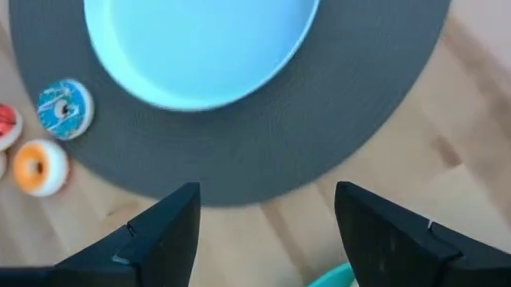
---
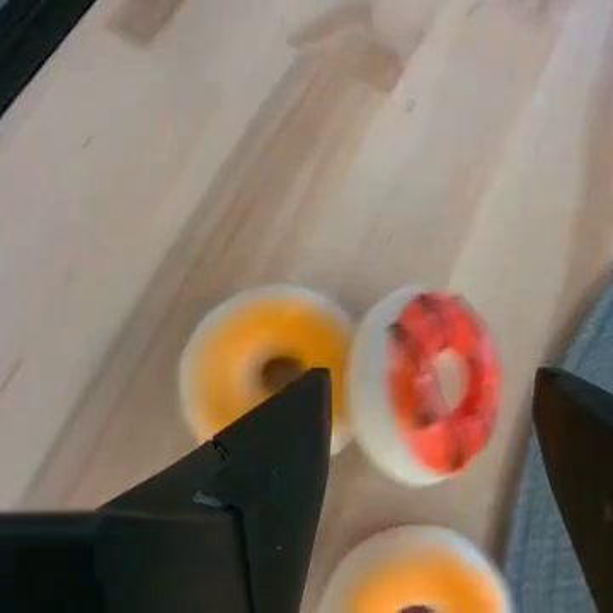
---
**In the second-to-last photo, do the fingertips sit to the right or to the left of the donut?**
right

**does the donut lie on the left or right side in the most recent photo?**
right

